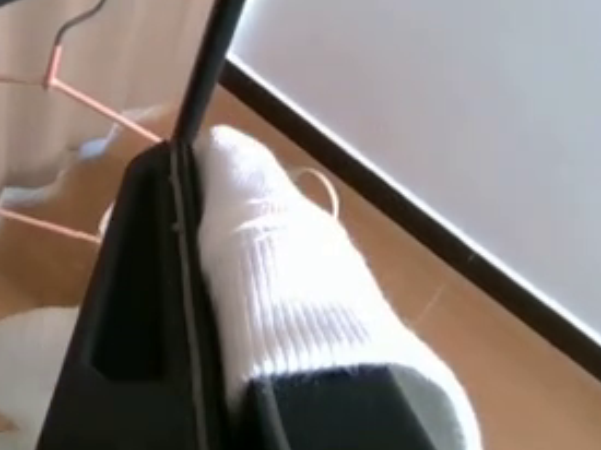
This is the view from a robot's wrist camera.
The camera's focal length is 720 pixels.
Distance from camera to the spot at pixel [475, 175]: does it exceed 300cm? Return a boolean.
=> false
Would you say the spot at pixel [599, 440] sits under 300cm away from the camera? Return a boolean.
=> true
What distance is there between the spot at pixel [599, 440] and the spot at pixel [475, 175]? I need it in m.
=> 0.614m
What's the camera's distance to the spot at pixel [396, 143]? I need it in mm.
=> 1738mm
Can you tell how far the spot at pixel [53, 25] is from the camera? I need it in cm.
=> 115.5cm
